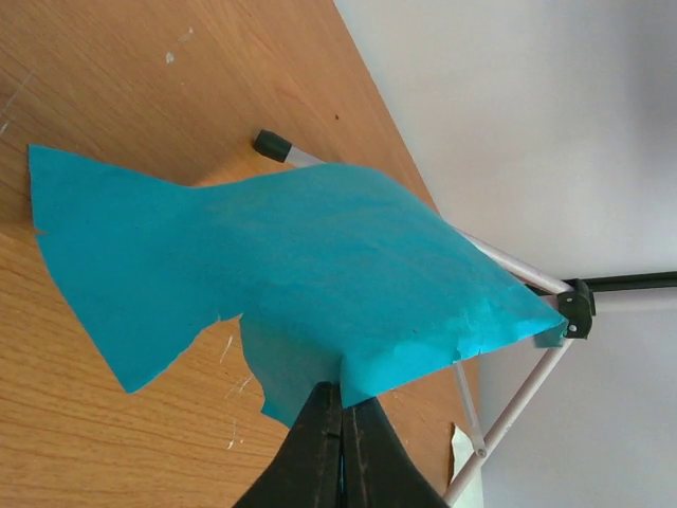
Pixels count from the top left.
### Is the spot at pixel (353, 440) less than 3.1 cm out from the lens? Answer yes or no.
No.

### Which object has the greater depth, the spot at pixel (506, 472) or the spot at pixel (56, 70)?
spot at pixel (506, 472)

### The spot at pixel (483, 103) is how far from the camera? I need it in cm. Digits only.
58.9

### What distance separates the spot at pixel (139, 58) from the camera? I need it in cm. Digits only.
23.6

### Is it the spot at pixel (316, 118) or the spot at pixel (145, 368) that's closer to the camera?
spot at pixel (145, 368)

### how far is the spot at pixel (139, 58) from the spot at pixel (353, 440) in real life
I need it in cm. Digits only.
25.1

